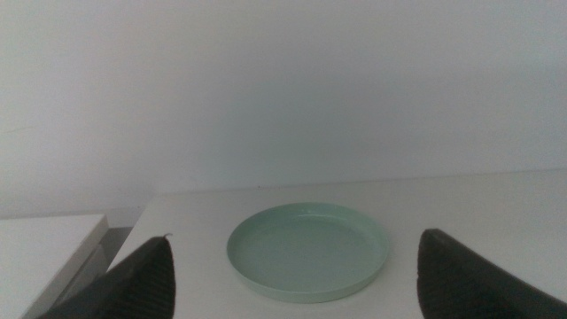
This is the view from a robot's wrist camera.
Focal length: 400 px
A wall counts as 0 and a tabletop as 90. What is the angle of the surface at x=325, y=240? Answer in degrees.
about 89°
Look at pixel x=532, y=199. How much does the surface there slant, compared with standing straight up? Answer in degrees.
about 90°
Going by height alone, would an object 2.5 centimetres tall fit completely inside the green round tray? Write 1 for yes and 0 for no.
0
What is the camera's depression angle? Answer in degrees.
about 20°
